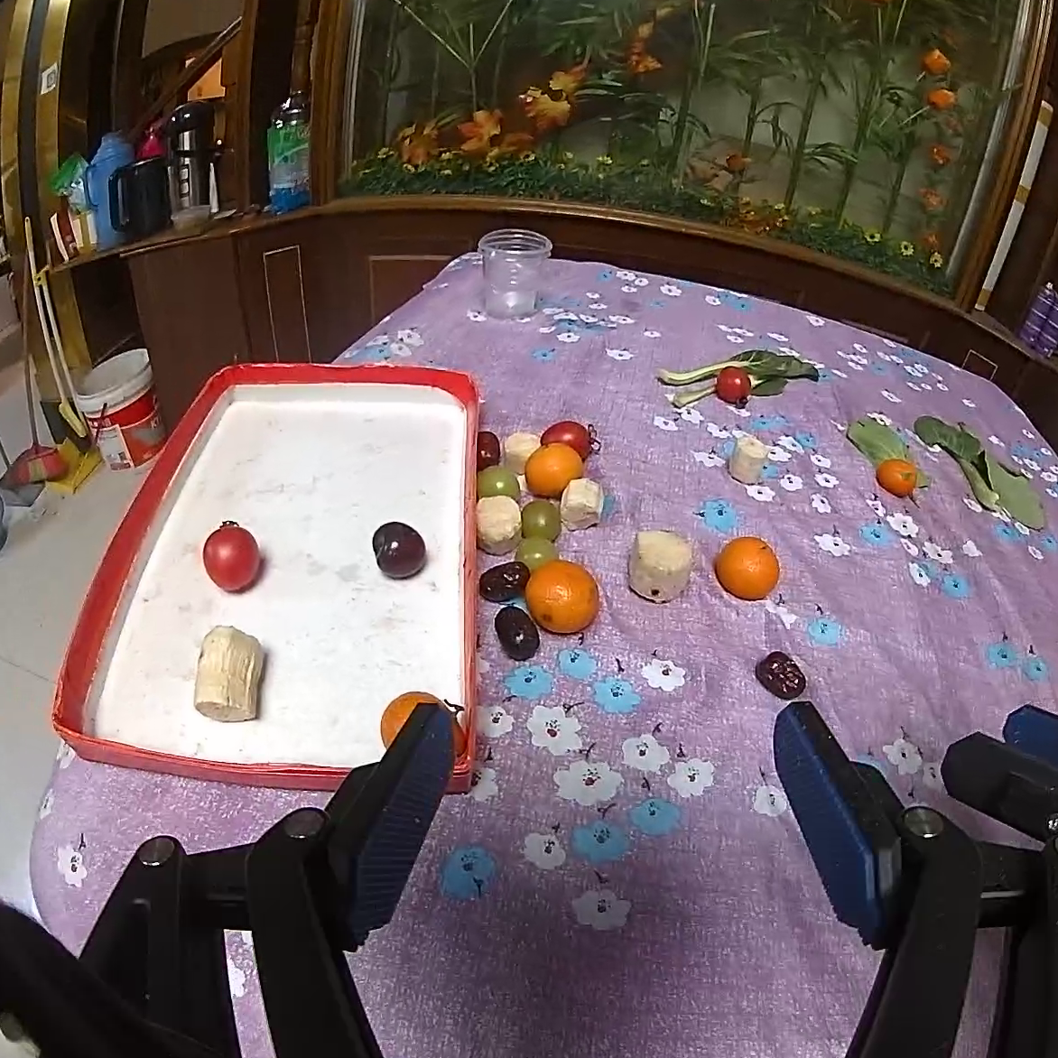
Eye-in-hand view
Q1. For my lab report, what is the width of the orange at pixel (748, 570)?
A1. around 1.4 inches

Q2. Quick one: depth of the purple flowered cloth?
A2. around 6.8 inches

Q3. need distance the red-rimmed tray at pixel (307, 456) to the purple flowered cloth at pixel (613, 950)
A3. around 13.1 inches

